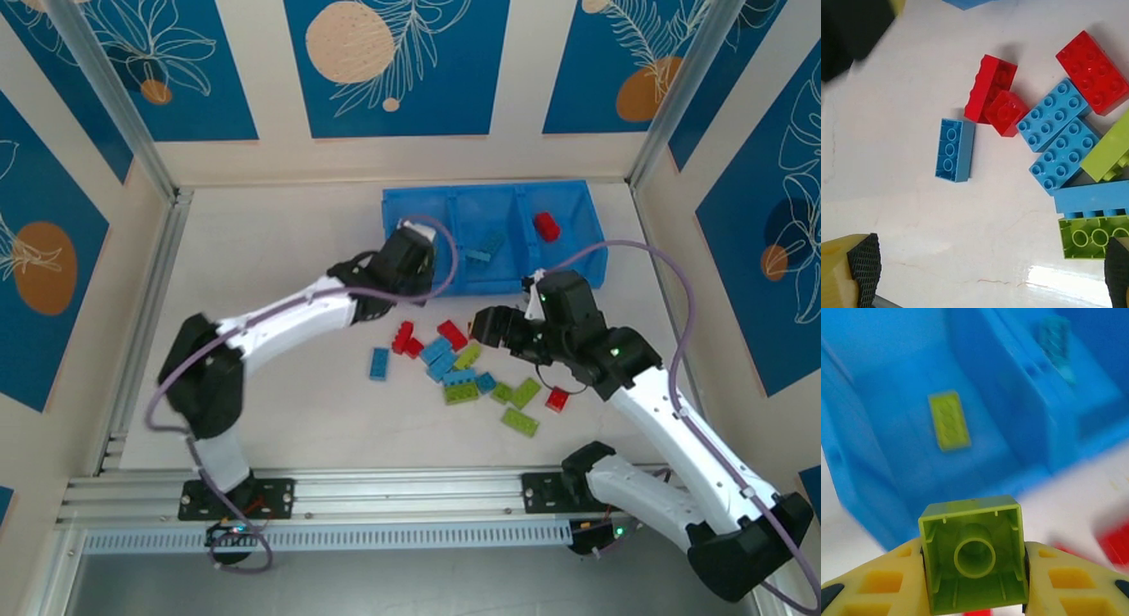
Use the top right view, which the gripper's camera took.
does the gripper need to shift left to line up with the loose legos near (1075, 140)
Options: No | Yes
No
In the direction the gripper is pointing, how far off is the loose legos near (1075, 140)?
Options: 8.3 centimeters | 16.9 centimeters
16.9 centimeters
